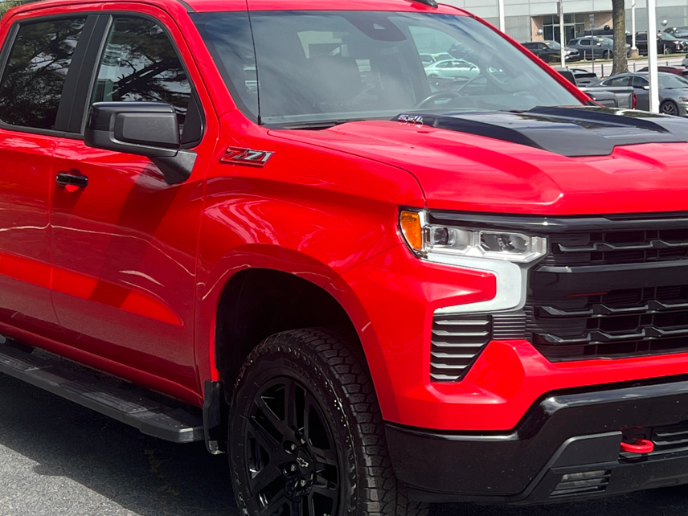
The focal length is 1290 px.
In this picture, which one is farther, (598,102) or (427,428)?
(598,102)

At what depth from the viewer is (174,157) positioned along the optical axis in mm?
4511

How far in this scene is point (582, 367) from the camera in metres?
3.64

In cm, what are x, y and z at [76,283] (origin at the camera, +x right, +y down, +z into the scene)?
(-108, 10, 517)

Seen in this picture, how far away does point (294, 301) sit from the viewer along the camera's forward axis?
14.5ft

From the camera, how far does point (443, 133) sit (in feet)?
13.9

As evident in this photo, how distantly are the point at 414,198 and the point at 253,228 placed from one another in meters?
0.75

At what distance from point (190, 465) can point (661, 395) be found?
101 inches

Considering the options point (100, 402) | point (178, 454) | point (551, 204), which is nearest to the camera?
point (551, 204)

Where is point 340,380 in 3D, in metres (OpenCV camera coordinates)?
(-0.01, 0.37, 3.85)

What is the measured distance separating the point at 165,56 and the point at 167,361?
1176 mm

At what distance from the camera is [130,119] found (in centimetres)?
435

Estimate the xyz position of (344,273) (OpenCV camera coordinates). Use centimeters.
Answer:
(0, 5, 381)

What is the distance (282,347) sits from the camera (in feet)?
13.4

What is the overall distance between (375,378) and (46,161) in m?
2.18

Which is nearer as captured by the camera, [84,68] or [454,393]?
[454,393]

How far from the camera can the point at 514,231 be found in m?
3.59

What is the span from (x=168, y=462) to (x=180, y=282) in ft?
4.63

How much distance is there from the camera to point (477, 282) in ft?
11.8

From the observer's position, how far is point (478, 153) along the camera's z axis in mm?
3863

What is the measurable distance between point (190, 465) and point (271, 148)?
1967 mm

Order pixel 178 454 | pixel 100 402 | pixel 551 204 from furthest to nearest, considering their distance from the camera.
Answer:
pixel 178 454, pixel 100 402, pixel 551 204

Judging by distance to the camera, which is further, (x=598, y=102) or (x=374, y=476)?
(x=598, y=102)
